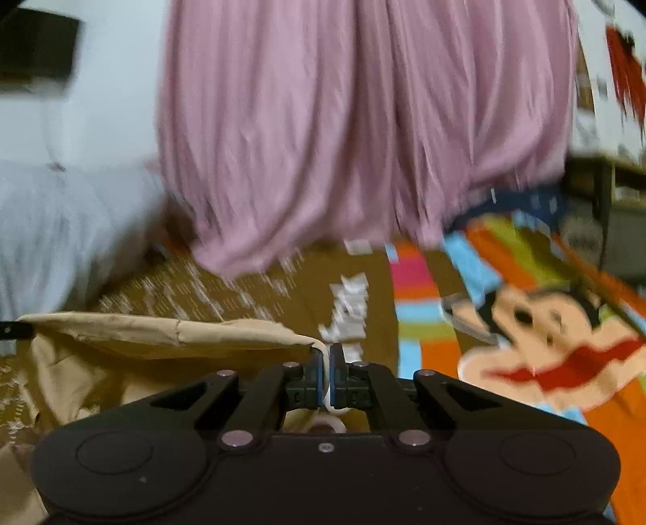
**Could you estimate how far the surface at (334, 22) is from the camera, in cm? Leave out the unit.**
72.2

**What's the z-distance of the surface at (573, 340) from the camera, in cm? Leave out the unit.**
30.1

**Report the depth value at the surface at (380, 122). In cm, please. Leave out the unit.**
86.1

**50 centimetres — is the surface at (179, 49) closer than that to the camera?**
no

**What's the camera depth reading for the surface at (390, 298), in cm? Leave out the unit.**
55.4

